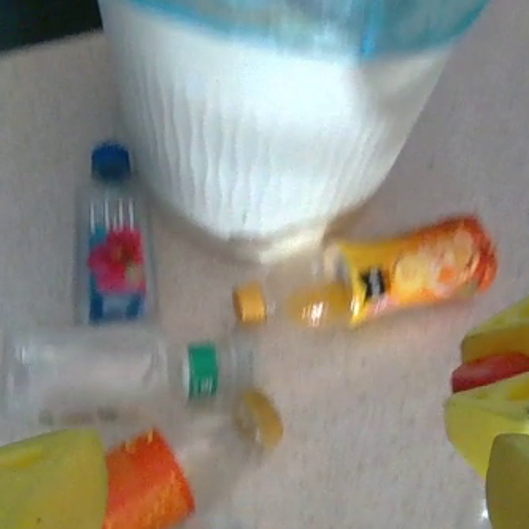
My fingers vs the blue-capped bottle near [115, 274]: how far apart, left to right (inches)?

left by 4.9in

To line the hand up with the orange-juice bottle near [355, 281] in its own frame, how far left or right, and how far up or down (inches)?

right by 1.7in, down by 6.2in

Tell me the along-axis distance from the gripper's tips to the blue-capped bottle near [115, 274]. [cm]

about 29.7cm

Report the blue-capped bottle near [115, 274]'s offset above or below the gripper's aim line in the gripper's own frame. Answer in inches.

down by 5.6in

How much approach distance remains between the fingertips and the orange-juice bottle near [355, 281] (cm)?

about 31.3cm

